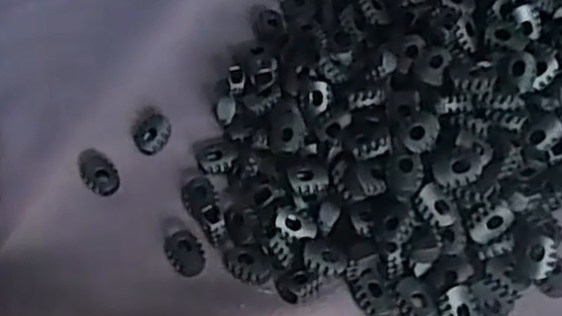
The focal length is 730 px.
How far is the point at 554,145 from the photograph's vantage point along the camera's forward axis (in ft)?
1.234

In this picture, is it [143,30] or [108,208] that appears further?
[143,30]

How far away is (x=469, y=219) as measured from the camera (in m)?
0.354

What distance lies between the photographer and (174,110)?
15.88 inches

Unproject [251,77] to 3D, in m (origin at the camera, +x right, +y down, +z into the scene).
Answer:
(-0.016, -0.043, 0.391)

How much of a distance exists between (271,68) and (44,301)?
0.168m

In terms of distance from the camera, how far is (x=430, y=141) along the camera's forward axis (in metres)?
0.349

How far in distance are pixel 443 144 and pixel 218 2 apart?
0.175 m

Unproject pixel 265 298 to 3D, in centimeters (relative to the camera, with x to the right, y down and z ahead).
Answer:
(-0.7, 6.6, 34.2)

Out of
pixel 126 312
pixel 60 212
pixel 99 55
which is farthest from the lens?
pixel 99 55

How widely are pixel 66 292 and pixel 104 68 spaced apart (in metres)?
0.139

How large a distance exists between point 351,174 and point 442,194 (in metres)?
0.043

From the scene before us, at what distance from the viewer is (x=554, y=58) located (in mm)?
386

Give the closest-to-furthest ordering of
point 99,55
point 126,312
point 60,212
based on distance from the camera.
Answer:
point 126,312 → point 60,212 → point 99,55

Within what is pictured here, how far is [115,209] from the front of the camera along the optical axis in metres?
0.375

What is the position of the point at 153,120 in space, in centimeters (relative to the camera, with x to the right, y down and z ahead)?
(-6.8, -2.0, 38.9)

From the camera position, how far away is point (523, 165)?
14.30 inches

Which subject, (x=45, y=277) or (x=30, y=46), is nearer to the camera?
(x=45, y=277)

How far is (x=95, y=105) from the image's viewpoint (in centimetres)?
40.3

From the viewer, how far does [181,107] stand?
0.405 meters

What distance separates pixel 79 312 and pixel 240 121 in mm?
136

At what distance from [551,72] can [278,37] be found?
143mm

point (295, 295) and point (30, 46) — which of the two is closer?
point (295, 295)
